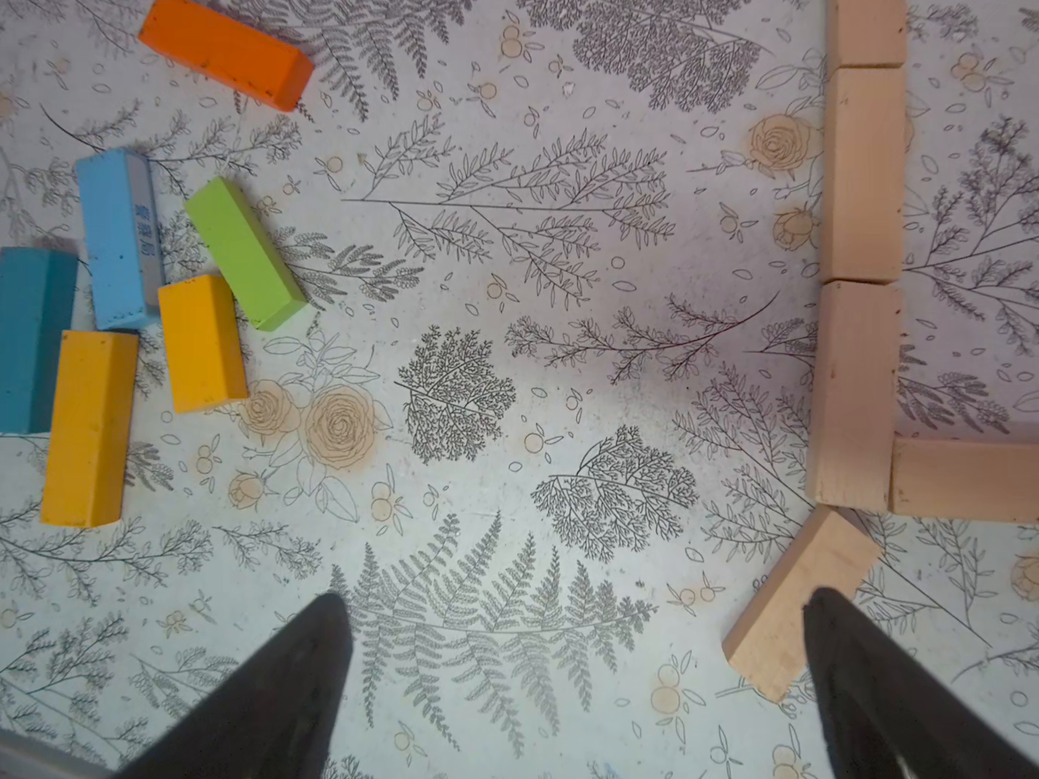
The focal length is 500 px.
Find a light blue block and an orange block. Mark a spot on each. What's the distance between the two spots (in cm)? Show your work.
Light blue block: pixel (114, 174), depth ≈ 25.9 cm
Orange block: pixel (188, 33), depth ≈ 26.1 cm
Offset in the image plane ≈ 7.9 cm
Depth offset = 26.1 − 25.9 = 0.2 cm
Distance = √(offset in the image plane² + depth offset²) = √(7.9² + 0.2²) = 7.9 cm
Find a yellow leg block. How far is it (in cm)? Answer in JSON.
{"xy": [79, 487], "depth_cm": 24.5}
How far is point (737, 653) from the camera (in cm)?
21.1
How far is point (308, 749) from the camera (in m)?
0.083
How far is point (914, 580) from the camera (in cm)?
21.8
